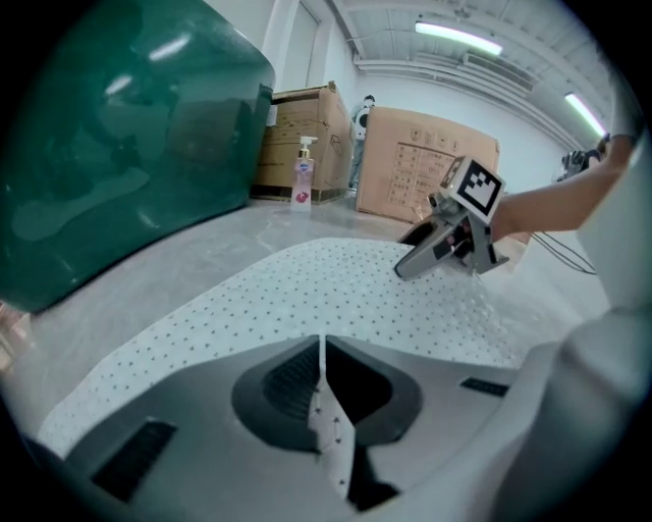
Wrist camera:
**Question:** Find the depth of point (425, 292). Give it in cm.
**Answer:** approximately 18.4 cm

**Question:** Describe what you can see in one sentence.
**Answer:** A gripper with a black-and-white marker is held by an arm over a white dotted sheet, with a large shiny green object on the left and a pump bottle and cardboard boxes behind.

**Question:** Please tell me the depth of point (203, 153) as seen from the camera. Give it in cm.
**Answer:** approximately 26.6 cm

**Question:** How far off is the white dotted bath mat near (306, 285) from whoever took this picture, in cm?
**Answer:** approximately 18.4 cm

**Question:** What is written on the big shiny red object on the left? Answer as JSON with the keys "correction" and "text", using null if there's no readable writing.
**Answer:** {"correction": "The big shiny object on the left is green, not red.", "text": null}

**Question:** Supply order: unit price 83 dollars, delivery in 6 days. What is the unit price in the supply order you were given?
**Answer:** The unit price is 83 dollars.

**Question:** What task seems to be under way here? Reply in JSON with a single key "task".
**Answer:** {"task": "handling or laying out a white dotted sheet on a surface with grippers"}

